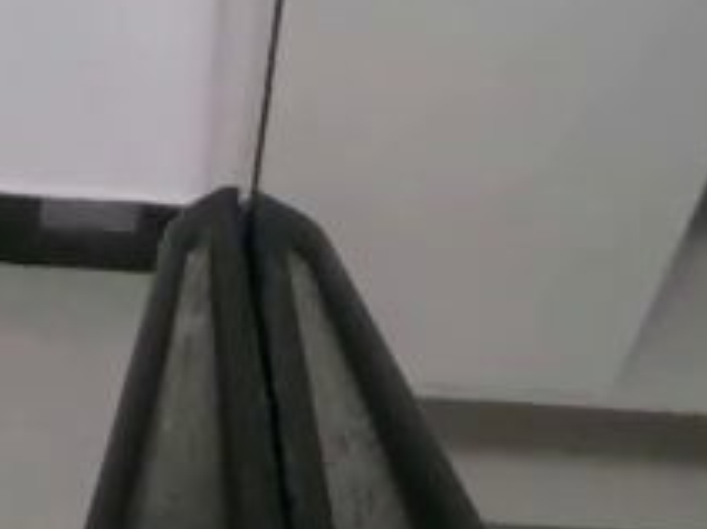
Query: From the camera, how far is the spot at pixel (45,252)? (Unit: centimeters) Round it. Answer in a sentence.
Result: The spot at pixel (45,252) is at a depth of 78 cm.
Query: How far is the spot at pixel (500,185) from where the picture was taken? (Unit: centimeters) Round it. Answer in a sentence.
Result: The camera sees the spot at pixel (500,185) at a depth of 53 cm.
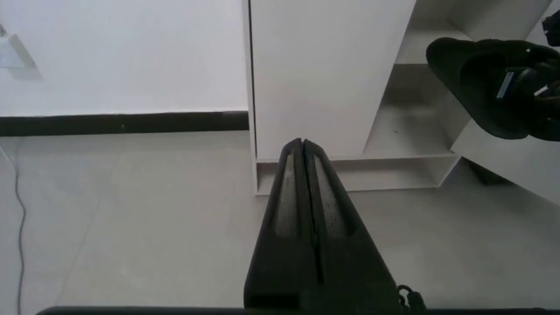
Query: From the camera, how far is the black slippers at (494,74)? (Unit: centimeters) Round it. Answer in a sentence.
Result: The black slippers at (494,74) is at a depth of 32 cm.
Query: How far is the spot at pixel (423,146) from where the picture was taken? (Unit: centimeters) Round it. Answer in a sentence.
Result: The camera sees the spot at pixel (423,146) at a depth of 60 cm.
